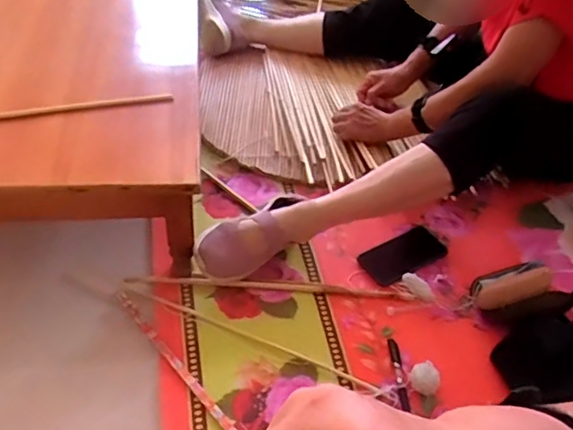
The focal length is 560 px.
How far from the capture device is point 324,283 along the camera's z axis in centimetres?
96.5

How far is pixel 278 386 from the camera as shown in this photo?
0.826 meters

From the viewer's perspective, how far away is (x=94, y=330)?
100.8 centimetres

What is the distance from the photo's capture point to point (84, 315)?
1.008 m

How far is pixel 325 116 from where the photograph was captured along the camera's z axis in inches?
47.81

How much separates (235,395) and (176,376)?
9.2 cm

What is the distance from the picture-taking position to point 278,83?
4.260ft

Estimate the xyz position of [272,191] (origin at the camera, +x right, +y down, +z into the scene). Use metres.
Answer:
(-0.027, -0.046, 1.110)

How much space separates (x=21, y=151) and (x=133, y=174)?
0.164m

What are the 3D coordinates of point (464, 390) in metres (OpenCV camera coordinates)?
(0.275, 0.271, 0.873)

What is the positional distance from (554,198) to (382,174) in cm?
44.3

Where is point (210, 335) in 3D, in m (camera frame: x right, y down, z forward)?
(-0.120, 0.189, 0.876)

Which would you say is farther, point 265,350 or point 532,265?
point 532,265

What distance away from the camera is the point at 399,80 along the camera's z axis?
1.162m

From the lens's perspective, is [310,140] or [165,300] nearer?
[165,300]

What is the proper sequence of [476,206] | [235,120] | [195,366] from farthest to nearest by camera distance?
[235,120] → [476,206] → [195,366]

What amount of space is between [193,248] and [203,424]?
26.7cm

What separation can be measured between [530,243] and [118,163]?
0.775 meters

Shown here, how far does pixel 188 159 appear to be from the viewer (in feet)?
2.691

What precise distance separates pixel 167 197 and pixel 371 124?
19.80 inches

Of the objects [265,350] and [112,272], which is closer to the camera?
[265,350]

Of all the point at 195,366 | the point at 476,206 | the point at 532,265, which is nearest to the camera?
the point at 195,366

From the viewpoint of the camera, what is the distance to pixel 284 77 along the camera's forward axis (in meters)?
1.321
